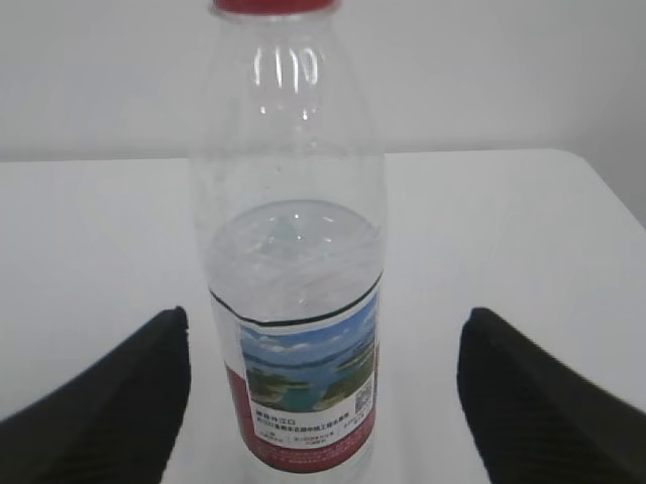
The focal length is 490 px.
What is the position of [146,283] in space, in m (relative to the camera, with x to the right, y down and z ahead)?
(-0.121, 0.041, 0.337)

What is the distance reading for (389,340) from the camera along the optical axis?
0.970 ft

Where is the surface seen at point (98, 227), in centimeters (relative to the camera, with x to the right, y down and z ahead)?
(-17.7, 0.3, 38.8)

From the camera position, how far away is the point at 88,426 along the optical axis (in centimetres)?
7.2

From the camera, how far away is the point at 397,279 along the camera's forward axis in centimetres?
33.7

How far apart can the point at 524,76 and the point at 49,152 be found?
0.452 meters

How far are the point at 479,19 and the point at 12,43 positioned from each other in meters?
0.391

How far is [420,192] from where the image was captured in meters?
0.421

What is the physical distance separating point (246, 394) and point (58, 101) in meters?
0.387

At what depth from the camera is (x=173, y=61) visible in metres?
0.431

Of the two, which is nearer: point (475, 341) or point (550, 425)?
point (550, 425)

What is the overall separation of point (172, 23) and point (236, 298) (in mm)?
337

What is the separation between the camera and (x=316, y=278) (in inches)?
5.67

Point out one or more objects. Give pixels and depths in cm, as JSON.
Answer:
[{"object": "bottle", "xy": [298, 273], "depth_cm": 14.2}]

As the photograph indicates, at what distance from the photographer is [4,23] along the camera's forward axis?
40.7cm

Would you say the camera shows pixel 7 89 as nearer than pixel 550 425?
No

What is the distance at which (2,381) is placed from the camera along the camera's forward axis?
27.8cm

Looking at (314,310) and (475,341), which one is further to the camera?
(314,310)
